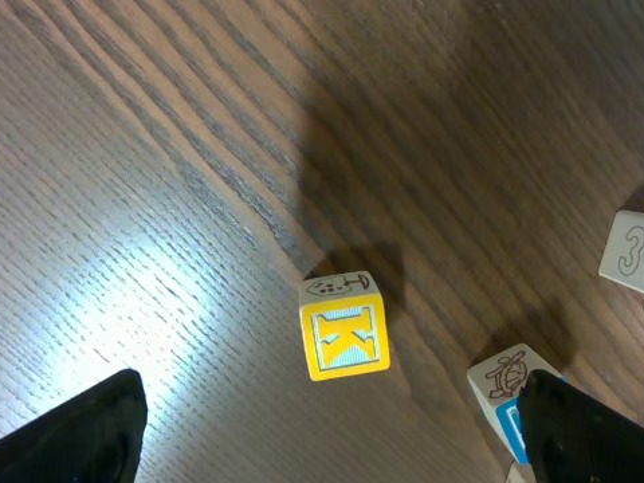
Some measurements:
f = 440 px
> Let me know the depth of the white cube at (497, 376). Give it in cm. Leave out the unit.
18.3
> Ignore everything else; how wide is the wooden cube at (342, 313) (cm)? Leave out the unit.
2.9
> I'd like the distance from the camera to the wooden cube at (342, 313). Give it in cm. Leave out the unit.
15.4
